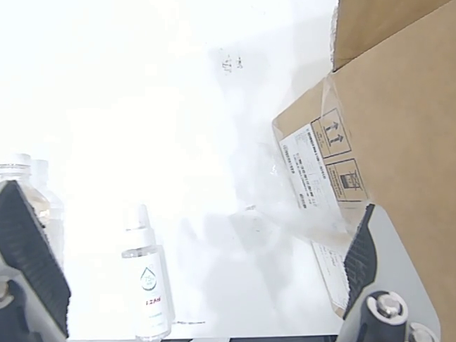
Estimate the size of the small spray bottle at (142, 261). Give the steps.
Physical span ≈ 13.7 cm
Edges: (132, 206), (156, 339)
Span in pixels = √((156 - 132)² + (339 - 206)²) = 135 px
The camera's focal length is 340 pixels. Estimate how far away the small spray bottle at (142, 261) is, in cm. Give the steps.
Distance from the camera = focal length × physical span / span in pixels = 340 × 13.7 / 135 = 34.5 cm
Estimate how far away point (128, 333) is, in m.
0.38
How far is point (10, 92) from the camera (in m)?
0.37
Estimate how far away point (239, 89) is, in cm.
38.9
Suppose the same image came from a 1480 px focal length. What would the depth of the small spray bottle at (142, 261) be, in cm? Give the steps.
Distance from the camera = focal length × physical span / span in pixels = 1480 × 13.7 / 135 = 150.2 cm
